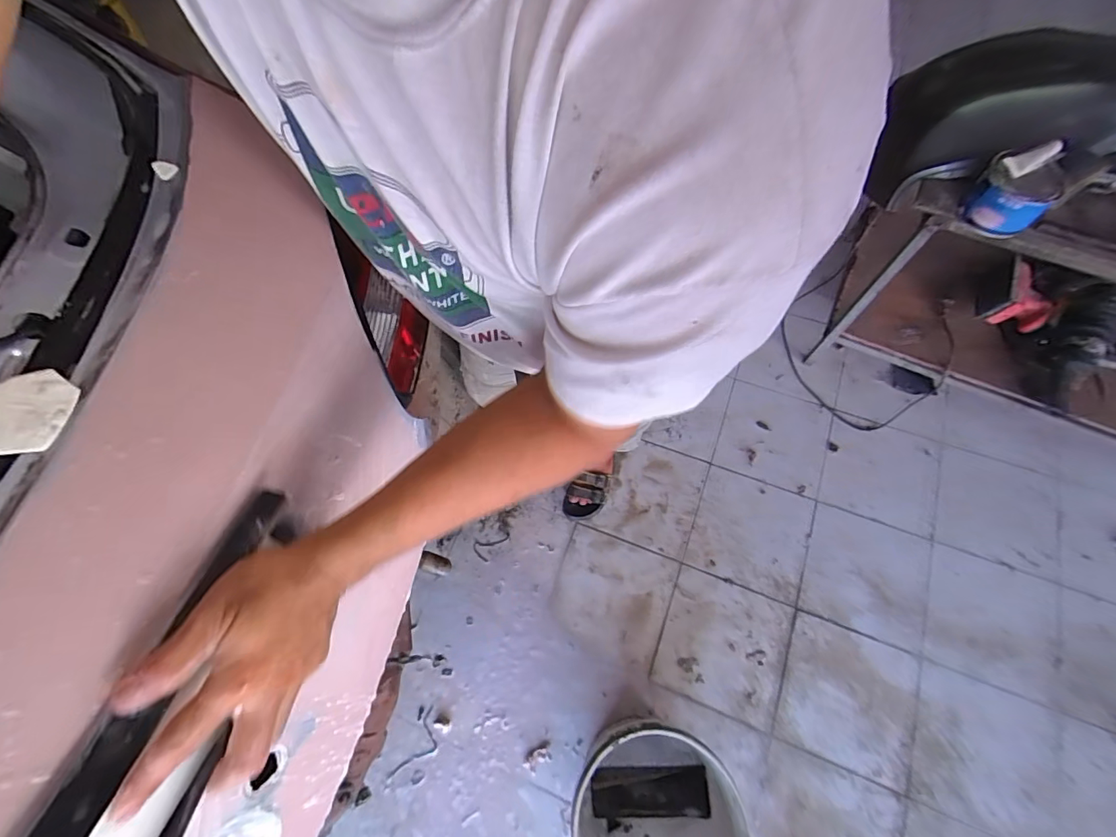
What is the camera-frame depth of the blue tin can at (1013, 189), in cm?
90.3
